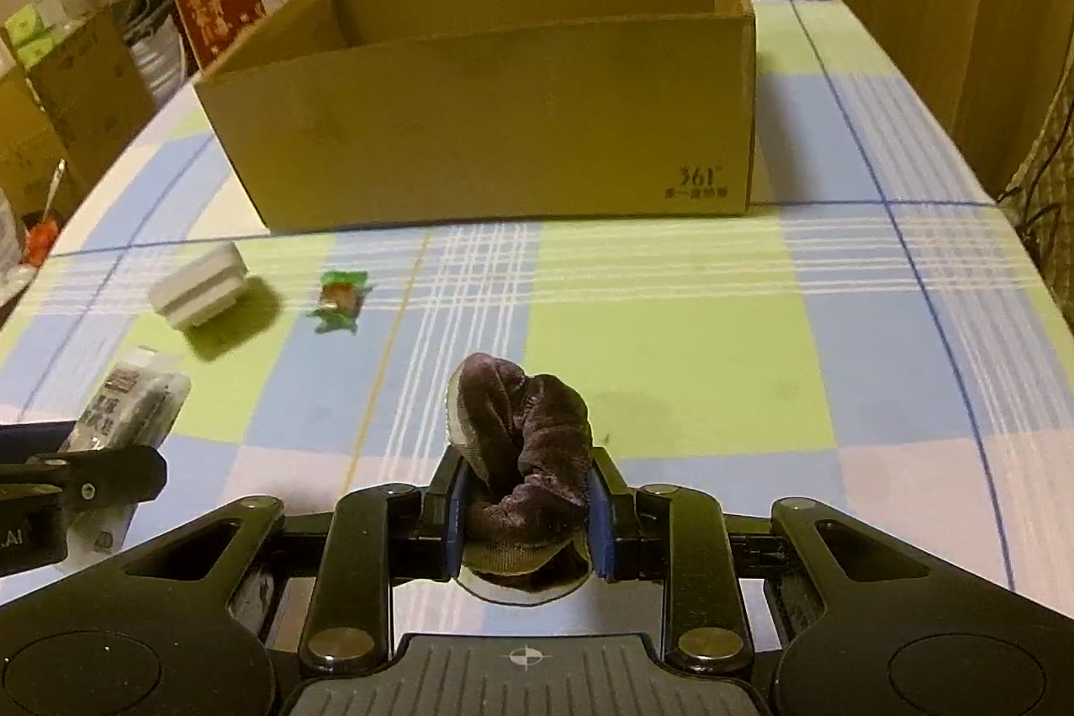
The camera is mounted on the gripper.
Prompt: Should the robot plan a wider path for the dark velvety scrunchie than for the box at [566, 68]?
Response: no

Prompt: Is it false that the box at [566, 68] is smaller than the dark velvety scrunchie in real life?
Response: yes

